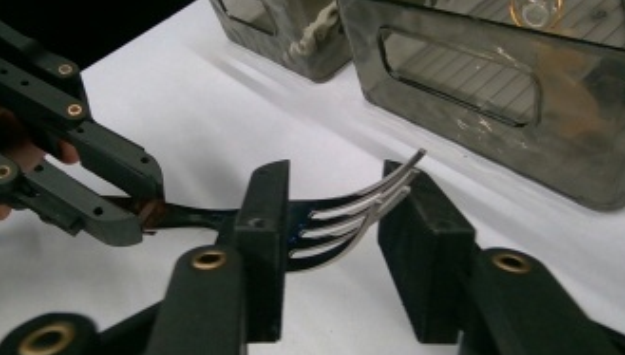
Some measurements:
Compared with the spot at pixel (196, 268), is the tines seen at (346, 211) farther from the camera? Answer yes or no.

yes

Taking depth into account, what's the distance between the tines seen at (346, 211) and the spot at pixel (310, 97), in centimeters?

20.9 cm

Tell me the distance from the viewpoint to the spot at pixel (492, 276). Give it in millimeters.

67 mm

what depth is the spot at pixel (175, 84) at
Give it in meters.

0.366 m

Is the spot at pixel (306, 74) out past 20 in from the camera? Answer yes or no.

no

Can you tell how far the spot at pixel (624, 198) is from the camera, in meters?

0.165 m

